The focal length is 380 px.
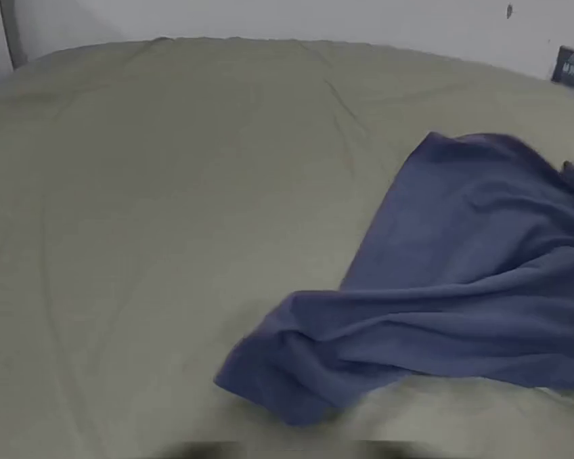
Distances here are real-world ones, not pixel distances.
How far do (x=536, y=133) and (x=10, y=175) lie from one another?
74.6cm

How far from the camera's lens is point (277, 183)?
374 mm

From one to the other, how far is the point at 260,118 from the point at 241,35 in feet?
2.397

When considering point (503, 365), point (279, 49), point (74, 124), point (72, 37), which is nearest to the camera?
point (503, 365)

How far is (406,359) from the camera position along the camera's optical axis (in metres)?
0.212

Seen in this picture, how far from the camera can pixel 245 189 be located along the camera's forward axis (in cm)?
36.9

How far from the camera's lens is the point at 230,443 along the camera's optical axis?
184 mm

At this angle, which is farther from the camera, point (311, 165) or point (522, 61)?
point (522, 61)

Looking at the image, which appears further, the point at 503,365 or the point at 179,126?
the point at 179,126

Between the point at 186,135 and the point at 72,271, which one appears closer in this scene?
the point at 72,271

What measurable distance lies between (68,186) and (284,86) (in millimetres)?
365

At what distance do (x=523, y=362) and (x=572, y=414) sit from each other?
0.161 feet

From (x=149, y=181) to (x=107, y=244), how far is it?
0.322 feet

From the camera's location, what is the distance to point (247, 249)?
0.303 m

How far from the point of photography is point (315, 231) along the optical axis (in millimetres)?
316

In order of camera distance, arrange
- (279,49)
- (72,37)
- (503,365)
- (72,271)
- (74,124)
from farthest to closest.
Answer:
(72,37)
(279,49)
(74,124)
(72,271)
(503,365)

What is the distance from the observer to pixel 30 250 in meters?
0.314

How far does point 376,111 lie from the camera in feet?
1.691

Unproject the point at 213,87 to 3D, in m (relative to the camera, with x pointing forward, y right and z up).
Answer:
(0.617, -0.123, 0.240)

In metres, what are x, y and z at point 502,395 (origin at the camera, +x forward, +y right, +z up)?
(0.195, 0.132, -0.098)

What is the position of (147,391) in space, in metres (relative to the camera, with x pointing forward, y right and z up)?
(0.209, -0.086, -0.096)

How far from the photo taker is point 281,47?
0.838 meters

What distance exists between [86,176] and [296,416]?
36.2 cm
